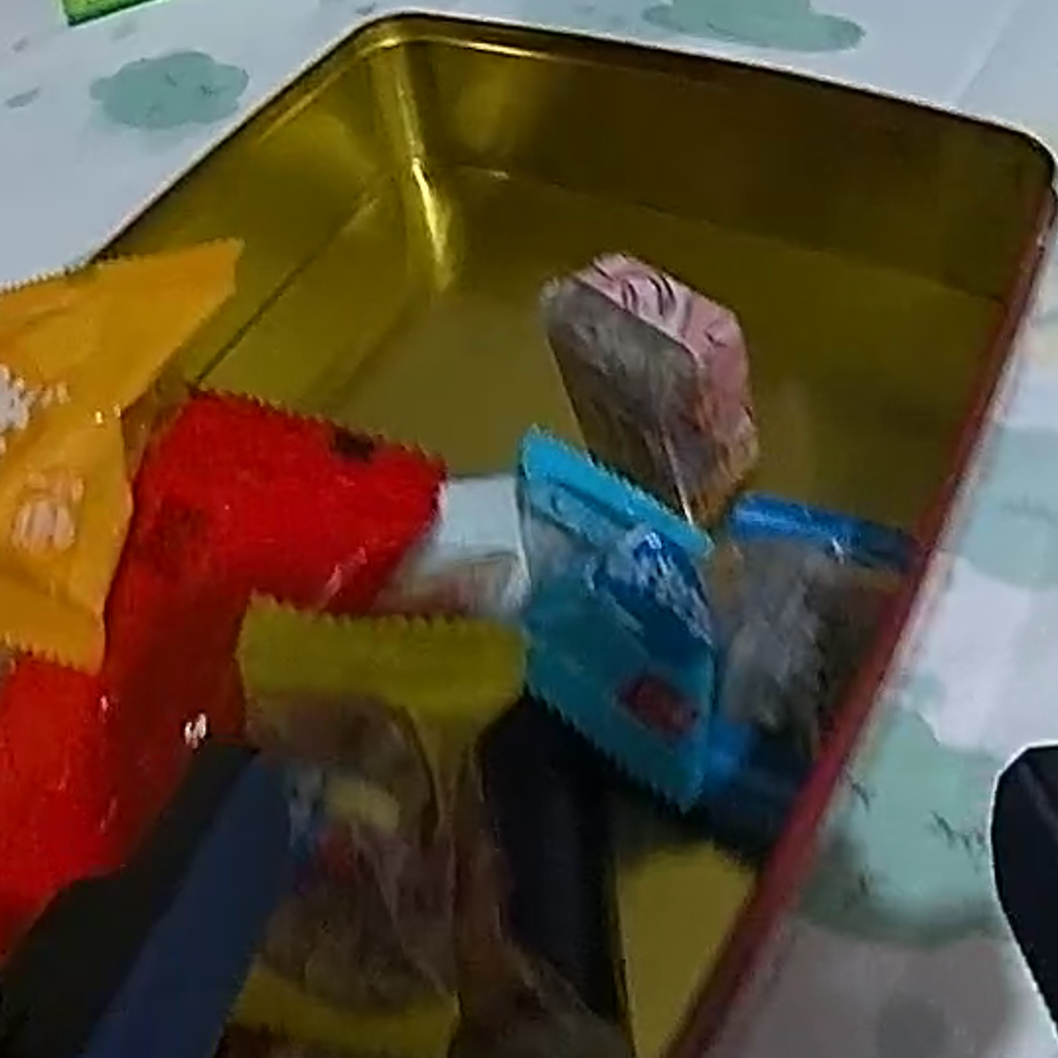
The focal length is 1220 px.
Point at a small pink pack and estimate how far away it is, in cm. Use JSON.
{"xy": [650, 370], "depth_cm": 20.4}
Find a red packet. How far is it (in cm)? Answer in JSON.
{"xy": [186, 646], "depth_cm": 17.4}
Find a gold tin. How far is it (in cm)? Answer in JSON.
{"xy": [660, 74], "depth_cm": 27.4}
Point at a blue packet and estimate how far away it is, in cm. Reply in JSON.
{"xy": [620, 626], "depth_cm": 18.6}
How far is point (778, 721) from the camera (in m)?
0.192
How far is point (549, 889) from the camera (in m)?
0.174
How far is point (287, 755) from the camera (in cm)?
14.9
